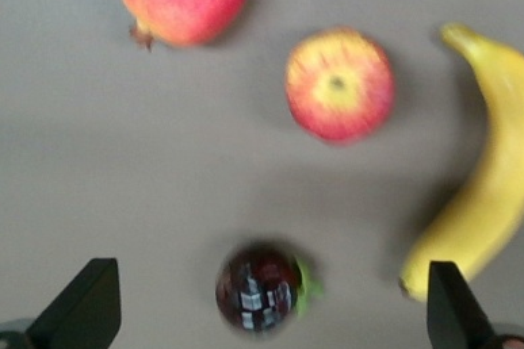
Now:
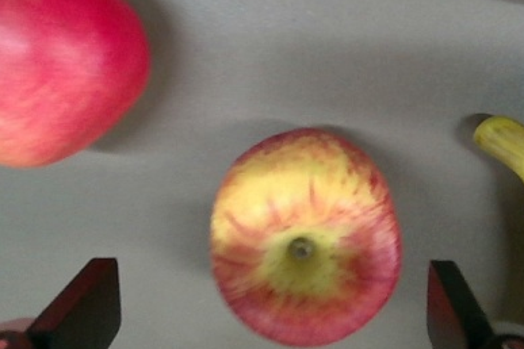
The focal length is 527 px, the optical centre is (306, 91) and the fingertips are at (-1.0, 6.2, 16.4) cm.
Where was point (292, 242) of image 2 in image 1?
[332, 79]
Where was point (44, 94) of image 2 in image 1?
out of view
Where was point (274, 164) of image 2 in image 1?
[322, 36]
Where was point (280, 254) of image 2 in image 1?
[326, 85]
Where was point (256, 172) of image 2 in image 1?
[313, 40]
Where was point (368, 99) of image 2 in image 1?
[377, 14]
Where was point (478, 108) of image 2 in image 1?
[442, 19]
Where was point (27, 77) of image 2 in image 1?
out of view
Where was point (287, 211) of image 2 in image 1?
[331, 60]
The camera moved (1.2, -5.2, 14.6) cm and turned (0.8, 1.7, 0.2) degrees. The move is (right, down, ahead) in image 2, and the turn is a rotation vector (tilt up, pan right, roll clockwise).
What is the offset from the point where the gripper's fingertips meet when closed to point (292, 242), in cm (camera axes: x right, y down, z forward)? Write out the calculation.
Match in image 1: (332, 79)
Lens distortion: small
Corrected for the turn = (332, 79) rotated by (-0.8, -1.7, -0.2) degrees = (316, 86)
Parallax in y = 86 − 242 = -156 px
Pixels from centre = 86 − 91 = -5 px
Depth = (focal length × move down − pixels from centre × move ahead) / parallax = (527 × (-5.2) − (-5) × 14.6) / (-156) = (-2740.4 − (-73)) / (-156) = -2667.4 / (-156) = 17.1 cm
Right of the camera = (x − centre x) × depth / focal length = (292 − 306) × 17.1 / 527 = -0.5 cm
Down from the camera = (y − centre y) × depth / focal length = (242 − 91) × 17.1 / 527 = 4.9 cm
Offset = (right, down, depth) − fingertips = (-0.5, 4.9, 17.1) − (-1.0, 6.2, 16.4) = (0.5, -1.3, 0.7) cm
Would the fingertips close on that exact spot? maybe
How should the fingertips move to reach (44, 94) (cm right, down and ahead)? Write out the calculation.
Match in image 1: out of view, so can't triangulate
Estimated depth ≈ 16.7 cm
Right of the camera = (x − centre x) × depth / focal length = (44 − 306) × 16.7 / 527 = -8.3 cm
Down from the camera = (y − centre y) × depth / focal length = (94 − 91) × 16.7 / 527 = 0.1 cm
Offset = (right, down, depth) − fingertips = (-8.3, 0.1, 16.7) − (-1.0, 6.2, 16.4) = (-7.3, -6.1, 0.3) cm
Would the fingertips close on that exact spot? no
